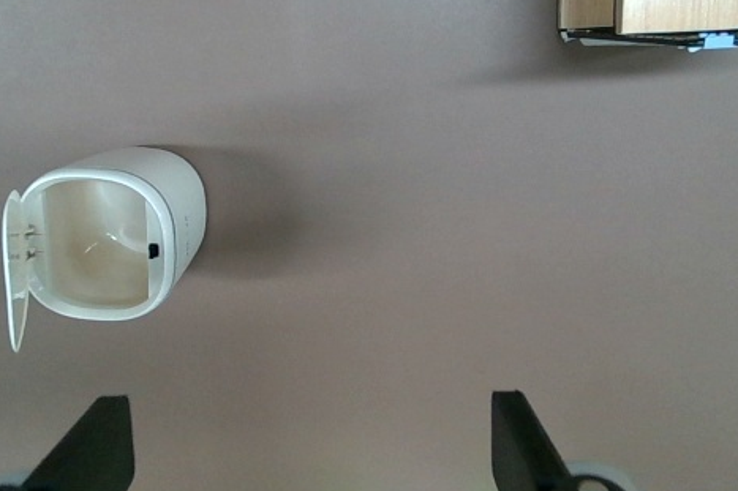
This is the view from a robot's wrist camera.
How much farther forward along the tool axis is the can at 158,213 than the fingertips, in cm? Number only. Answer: 33.2
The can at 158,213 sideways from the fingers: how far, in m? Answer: left 0.150
